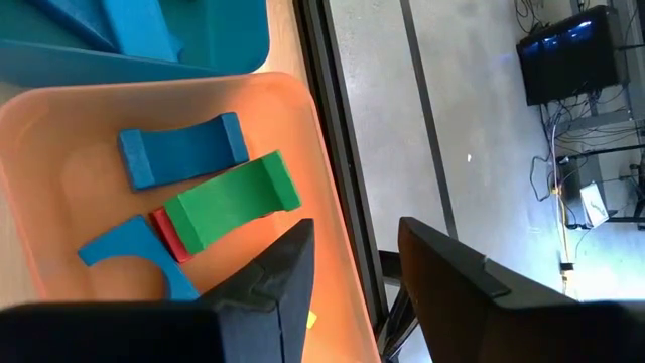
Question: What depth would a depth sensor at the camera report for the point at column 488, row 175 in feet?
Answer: 6.2 ft

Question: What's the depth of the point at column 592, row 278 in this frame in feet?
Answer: 8.2 ft

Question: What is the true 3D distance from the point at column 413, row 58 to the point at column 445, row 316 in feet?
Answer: 5.6 ft

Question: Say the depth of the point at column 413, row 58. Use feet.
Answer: 5.3 ft

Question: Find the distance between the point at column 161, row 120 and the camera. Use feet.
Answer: 0.5 ft

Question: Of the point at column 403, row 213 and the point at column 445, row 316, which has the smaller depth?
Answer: the point at column 445, row 316

